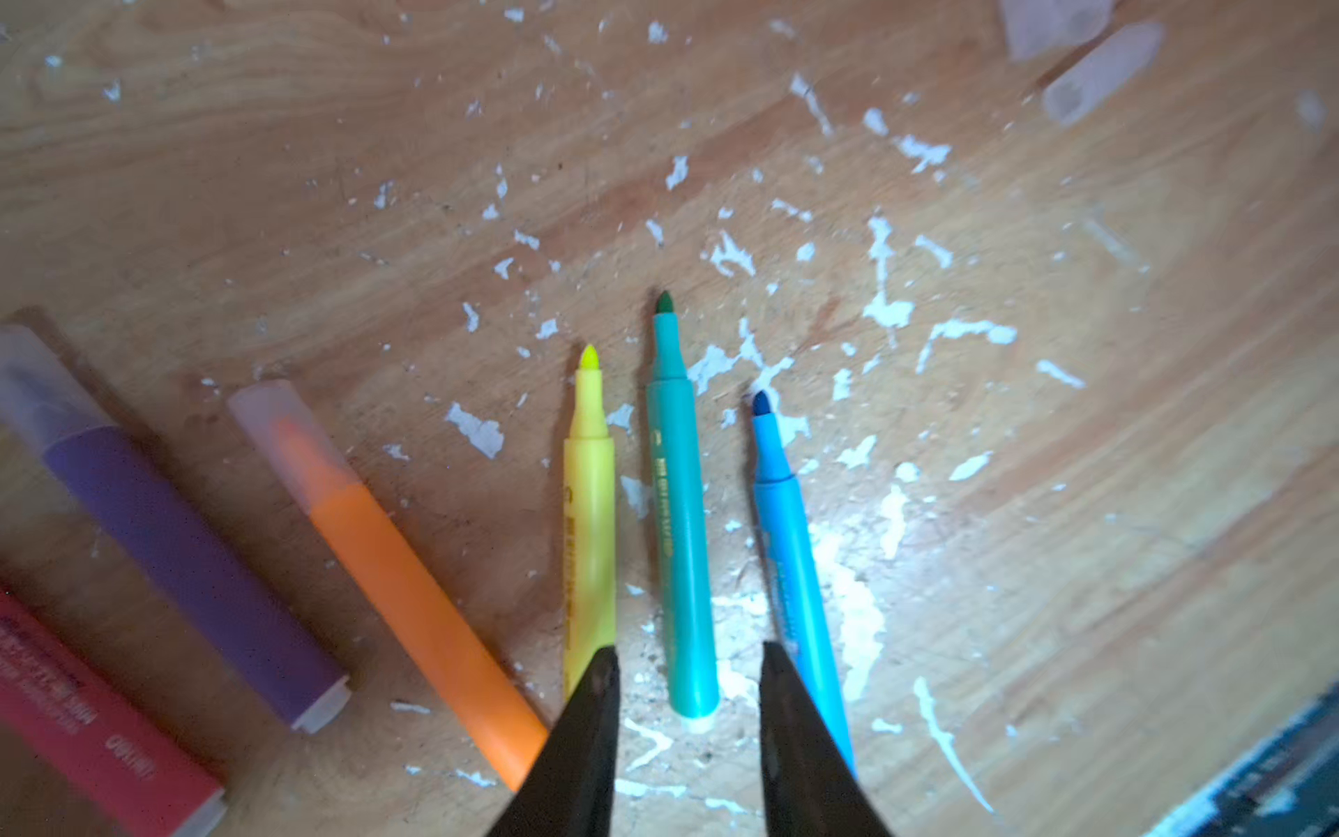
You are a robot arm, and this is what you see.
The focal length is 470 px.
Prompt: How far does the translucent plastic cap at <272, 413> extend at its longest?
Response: I'd put the translucent plastic cap at <272, 413> at 3.6 cm.

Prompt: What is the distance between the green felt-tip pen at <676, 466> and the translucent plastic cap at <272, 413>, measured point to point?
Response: The distance is about 11.5 cm.

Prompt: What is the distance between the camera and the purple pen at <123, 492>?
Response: It's about 12.4 cm away.

